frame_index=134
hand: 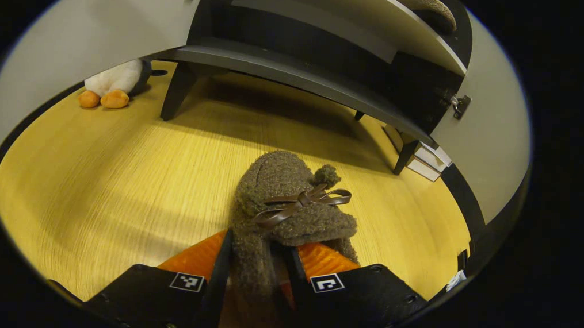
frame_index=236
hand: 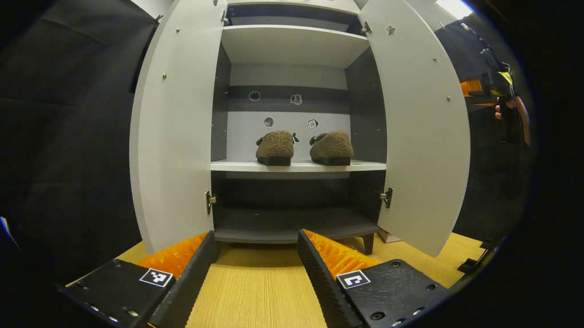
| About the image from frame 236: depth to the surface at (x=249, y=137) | 642 mm. |
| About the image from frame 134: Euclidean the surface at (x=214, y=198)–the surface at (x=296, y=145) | 164 mm. |
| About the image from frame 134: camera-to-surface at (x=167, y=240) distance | 110 mm. |
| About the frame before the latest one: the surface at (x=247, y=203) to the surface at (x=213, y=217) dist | 46 mm. |
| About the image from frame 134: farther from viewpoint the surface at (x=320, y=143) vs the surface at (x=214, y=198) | The surface at (x=320, y=143). |
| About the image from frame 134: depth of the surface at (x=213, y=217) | 147 mm. |
